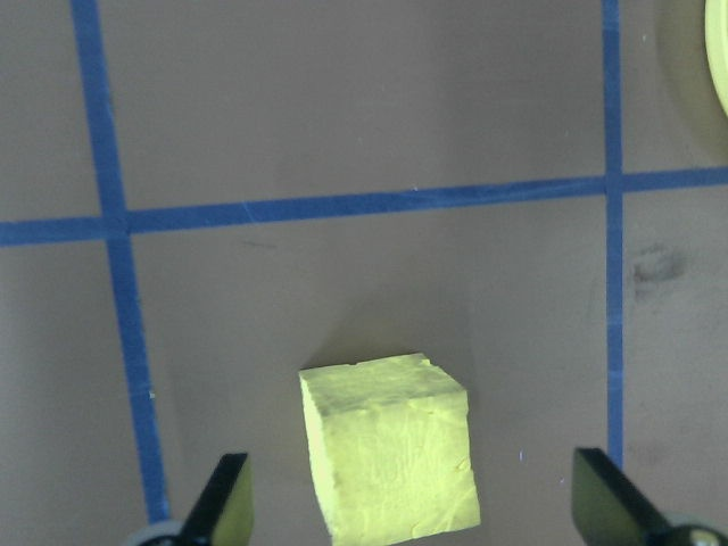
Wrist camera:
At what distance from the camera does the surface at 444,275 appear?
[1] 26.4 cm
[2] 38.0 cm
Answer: [1]
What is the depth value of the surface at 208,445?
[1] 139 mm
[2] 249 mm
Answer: [2]
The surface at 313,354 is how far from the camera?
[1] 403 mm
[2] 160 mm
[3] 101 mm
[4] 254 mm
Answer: [4]
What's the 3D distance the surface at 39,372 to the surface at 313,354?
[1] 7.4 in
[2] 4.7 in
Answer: [2]
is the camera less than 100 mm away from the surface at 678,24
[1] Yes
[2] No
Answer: [2]
